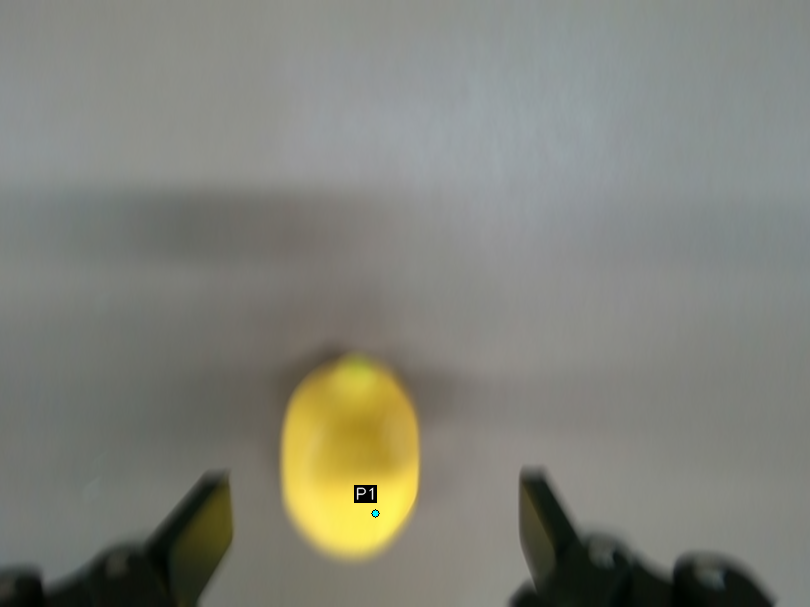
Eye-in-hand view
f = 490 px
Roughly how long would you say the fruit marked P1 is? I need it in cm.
8.7 cm

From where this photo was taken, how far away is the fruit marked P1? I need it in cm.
20.5 cm

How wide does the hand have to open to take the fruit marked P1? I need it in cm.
6.0 cm

